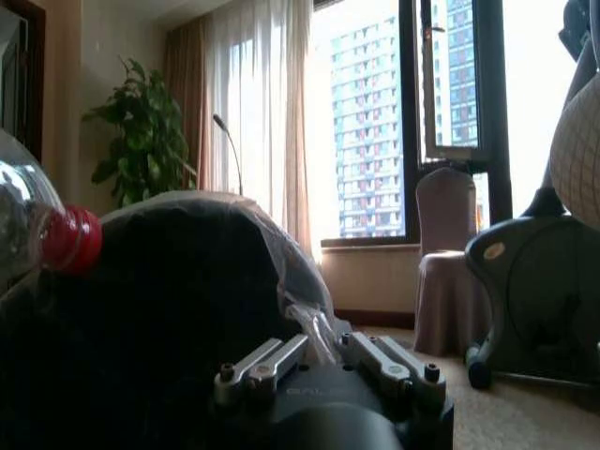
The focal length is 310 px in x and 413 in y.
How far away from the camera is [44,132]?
2554mm

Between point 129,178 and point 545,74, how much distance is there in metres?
3.099

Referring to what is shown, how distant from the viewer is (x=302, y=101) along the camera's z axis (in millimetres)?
2674

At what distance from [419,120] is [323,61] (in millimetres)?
977

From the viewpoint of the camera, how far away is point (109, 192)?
269.2cm

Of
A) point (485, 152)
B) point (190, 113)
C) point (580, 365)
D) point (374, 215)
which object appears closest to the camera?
point (580, 365)

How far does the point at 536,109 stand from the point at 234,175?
2.488 meters

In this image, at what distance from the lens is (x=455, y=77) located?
2327 millimetres

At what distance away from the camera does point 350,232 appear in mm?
2672

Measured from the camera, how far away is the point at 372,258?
2439 millimetres

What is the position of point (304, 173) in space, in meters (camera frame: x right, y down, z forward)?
(0.015, -0.376, 2.625)

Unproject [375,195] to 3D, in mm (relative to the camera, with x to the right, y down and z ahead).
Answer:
(623, -234, 2594)

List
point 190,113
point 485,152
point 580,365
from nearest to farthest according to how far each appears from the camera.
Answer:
point 580,365 → point 485,152 → point 190,113

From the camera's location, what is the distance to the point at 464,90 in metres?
2.314

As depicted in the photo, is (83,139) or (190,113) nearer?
(83,139)

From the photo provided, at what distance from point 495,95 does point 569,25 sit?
2.739 feet

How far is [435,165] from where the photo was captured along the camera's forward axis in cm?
241.2

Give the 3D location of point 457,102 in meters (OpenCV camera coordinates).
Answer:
(1.191, -0.748, 2.324)

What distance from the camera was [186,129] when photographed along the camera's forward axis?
3158 millimetres

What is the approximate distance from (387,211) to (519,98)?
3.600 ft

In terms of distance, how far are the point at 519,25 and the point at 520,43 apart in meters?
0.105

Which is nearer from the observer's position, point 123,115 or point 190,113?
point 123,115

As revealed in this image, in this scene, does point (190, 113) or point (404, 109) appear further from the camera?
point (190, 113)
